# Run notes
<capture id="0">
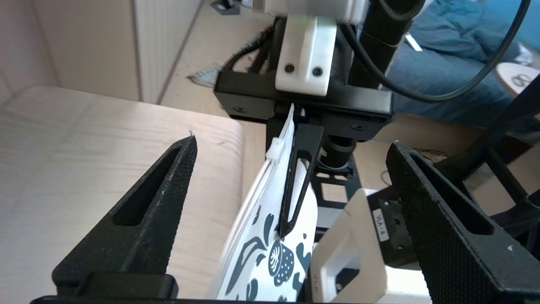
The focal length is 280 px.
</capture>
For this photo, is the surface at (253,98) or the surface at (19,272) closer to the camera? surface at (253,98)
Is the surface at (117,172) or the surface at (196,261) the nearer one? surface at (196,261)
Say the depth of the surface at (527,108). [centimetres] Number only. 24.3
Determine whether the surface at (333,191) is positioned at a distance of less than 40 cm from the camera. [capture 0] No
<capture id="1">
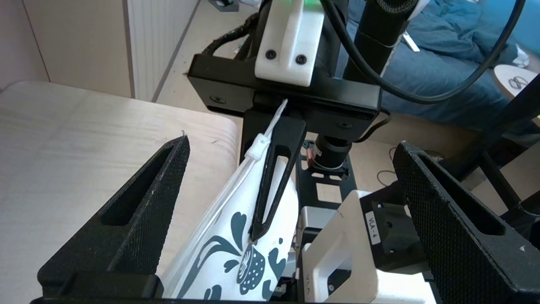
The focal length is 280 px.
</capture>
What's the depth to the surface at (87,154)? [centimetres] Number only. 37.0
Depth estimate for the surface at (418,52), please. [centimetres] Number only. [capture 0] 147.0
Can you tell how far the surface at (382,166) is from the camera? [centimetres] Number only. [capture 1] 183.4
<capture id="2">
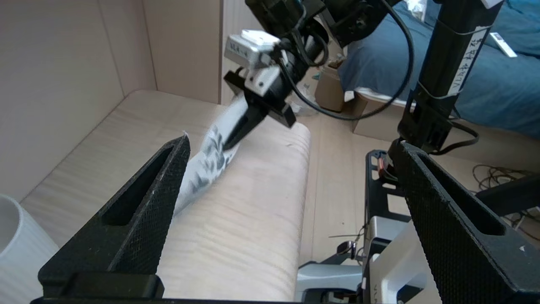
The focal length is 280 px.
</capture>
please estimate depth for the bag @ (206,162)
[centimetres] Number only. 35.8
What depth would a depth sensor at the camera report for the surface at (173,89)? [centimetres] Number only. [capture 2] 52.7
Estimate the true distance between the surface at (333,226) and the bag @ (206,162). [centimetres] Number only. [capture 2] 108.8
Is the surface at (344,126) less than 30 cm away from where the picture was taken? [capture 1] Yes
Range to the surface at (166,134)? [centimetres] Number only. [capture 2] 45.7
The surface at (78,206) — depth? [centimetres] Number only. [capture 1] 32.4
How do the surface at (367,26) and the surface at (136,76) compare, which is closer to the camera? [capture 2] surface at (367,26)
